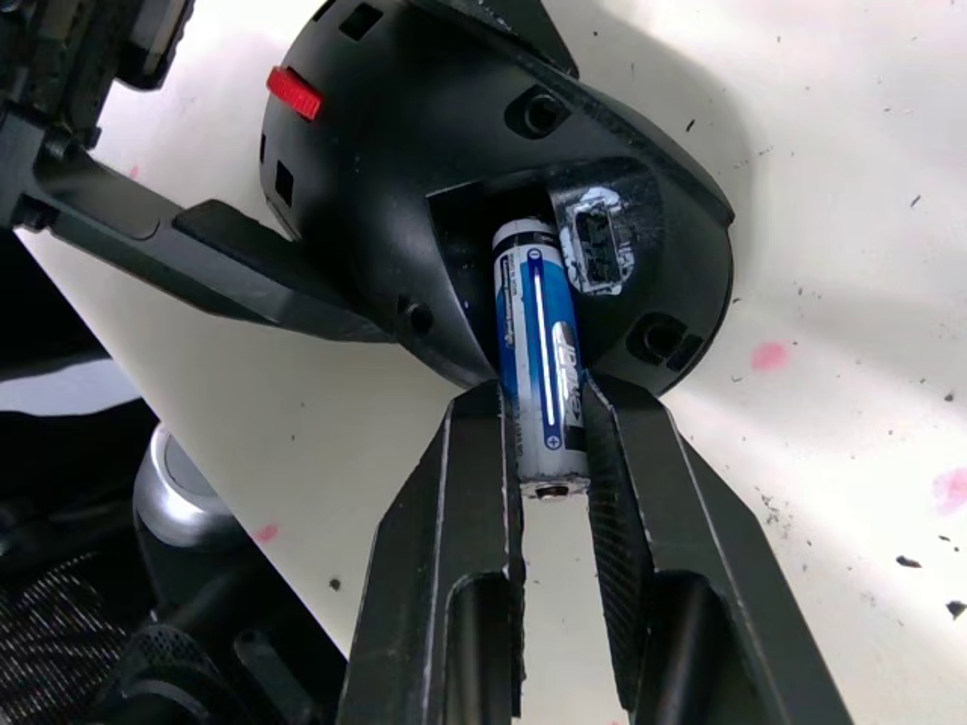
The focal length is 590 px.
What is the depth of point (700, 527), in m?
0.06
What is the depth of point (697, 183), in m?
0.10
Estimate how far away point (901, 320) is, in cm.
10.0
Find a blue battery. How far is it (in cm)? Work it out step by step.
Location: (541, 363)
Edges: (499, 356), (578, 349)
Apparent span = sqrt((578 - 499)^2 + (356 - 349)^2) = 79 px
Real span ≈ 1.3 cm
Distance from the camera = focal length * real span / apparent span = 590 * 1.3 / 79 = 9.7 cm
